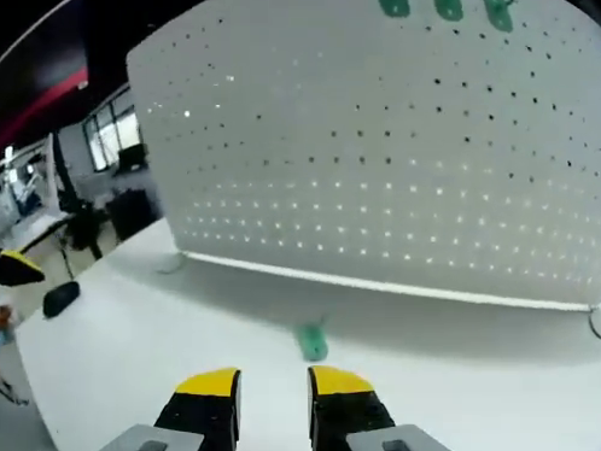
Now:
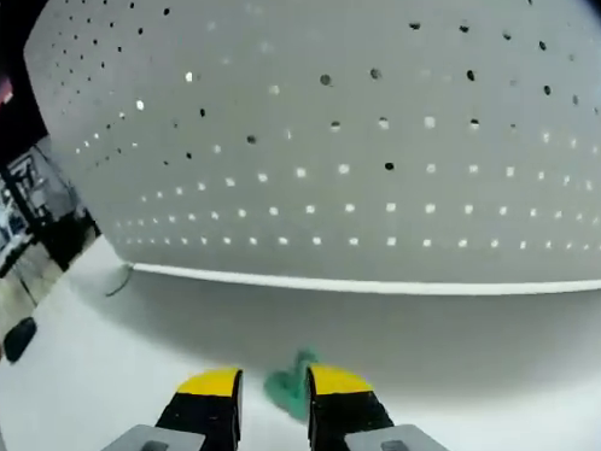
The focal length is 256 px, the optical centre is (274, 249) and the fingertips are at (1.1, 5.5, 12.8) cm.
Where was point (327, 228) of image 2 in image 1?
[351, 242]
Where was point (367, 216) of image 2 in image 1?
[380, 237]
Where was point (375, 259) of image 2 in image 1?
[382, 266]
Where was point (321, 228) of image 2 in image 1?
[348, 242]
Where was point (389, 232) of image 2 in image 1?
[393, 249]
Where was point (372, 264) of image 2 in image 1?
[379, 270]
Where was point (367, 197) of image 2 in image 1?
[381, 226]
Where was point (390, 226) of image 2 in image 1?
[394, 245]
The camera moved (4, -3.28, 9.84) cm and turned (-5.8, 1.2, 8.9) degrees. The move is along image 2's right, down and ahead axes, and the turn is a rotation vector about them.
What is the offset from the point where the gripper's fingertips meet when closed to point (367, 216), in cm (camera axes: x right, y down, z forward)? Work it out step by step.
In image 1: (380, 237)
Lens distortion: small
Corrected for the turn = (380, 237) rotated by (5.8, -1.2, -8.9) degrees = (370, 195)
Parallax in y = 195 - 216 = -21 px
Pixels from centre = 195 - 249 = -54 px
Depth = (focal length * move down - pixels from centre * move ahead) / parallax = (256 * (-3.28) - (-54) * 9.84) / (-21) = (-839.68 - (-531.36)) / (-21) = -308.32 / (-21) = 14.7 cm
Right of the camera ~ 5.6 cm
Down from the camera ~ -2.0 cm
From the fingertips = (right, down, depth) - fingertips = (5.6, -2.0, 14.7) - (1.1, 5.5, 12.8) = (4.5, -7.5, 1.9) cm
Between the fingers? no
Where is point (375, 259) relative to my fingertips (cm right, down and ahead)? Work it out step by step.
In image 1: (382, 266)
Lens distortion: small
Corrected for the turn = (382, 266) rotated by (5.8, -1.2, -8.9) degrees = (375, 224)
Parallax in y = 224 - 259 = -35 px
Pixels from centre = 224 - 249 = -25 px
Depth = (focal length * move down - pixels from centre * move ahead) / parallax = (256 * (-3.28) - (-25) * 9.84) / (-35) = (-839.68 - (-246)) / (-35) = -593.68 / (-35) = 17.0 cm
Right of the camera ~ 7.1 cm
Down from the camera ~ 0.8 cm
From the fingertips = (right, down, depth) - fingertips = (7.1, 0.8, 17.0) - (1.1, 5.5, 12.8) = (6.0, -4.7, 4.2) cm
Between the fingers? no
